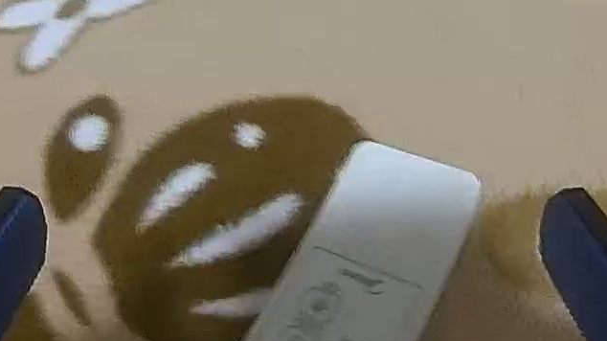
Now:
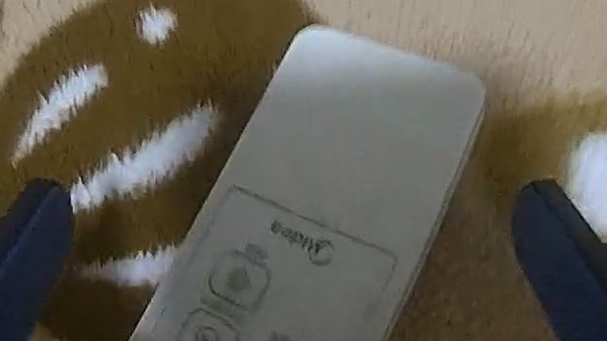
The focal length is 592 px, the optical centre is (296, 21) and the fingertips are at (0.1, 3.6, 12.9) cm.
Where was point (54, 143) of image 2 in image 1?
[173, 216]
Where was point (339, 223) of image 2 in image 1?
[386, 268]
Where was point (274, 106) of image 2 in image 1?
[339, 194]
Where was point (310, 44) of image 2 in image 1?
[364, 153]
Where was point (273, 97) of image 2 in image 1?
[338, 188]
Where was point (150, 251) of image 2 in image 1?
[252, 291]
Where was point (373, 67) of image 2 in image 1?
[407, 168]
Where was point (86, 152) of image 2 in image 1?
[199, 224]
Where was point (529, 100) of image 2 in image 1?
[512, 190]
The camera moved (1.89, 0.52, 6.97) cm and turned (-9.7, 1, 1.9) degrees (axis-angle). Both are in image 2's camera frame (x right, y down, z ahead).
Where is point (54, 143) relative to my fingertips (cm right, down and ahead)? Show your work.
Match in image 1: (173, 216)
Lens distortion: too large to triangulate
Depth ≈ 15.4 cm
Right of the camera ≈ -6.8 cm
Down from the camera ≈ 3.4 cm
From the fingertips = (right, down, depth) − fingertips = (-6.8, 3.4, 15.4) − (0.1, 3.6, 12.9) = (-6.9, -0.2, 2.5) cm
Between the fingers? no
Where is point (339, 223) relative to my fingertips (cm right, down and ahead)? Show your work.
Match in image 1: (386, 268)
Lens distortion: too large to triangulate
Depth ≈ 11.7 cm
Right of the camera = (x − centre x) × depth ÷ focal length = (339 − 296) × 11.7 ÷ 592 = 0.8 cm
Down from the camera = (y − centre y) × depth ÷ focal length = (223 − 21) × 11.7 ÷ 592 = 4.0 cm
From the fingertips = (right, down, depth) − fingertips = (0.8, 4.0, 11.7) − (0.1, 3.6, 12.9) = (0.7, 0.4, -1.2) cm
Between the fingers? yes
